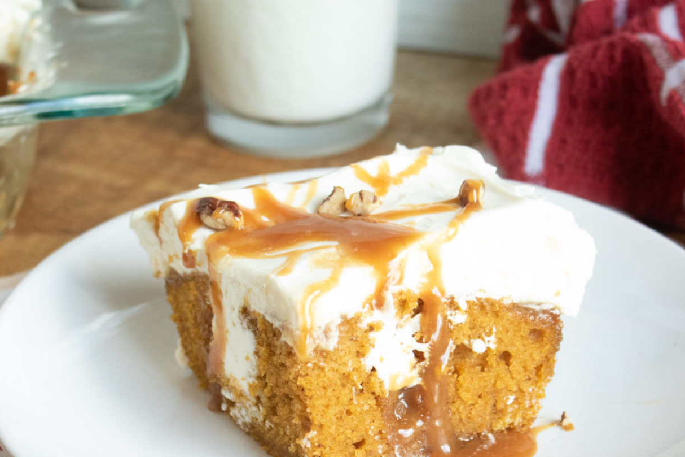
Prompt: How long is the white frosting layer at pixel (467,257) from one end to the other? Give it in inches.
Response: 4 in

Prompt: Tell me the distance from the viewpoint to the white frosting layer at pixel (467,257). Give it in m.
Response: 0.37 m

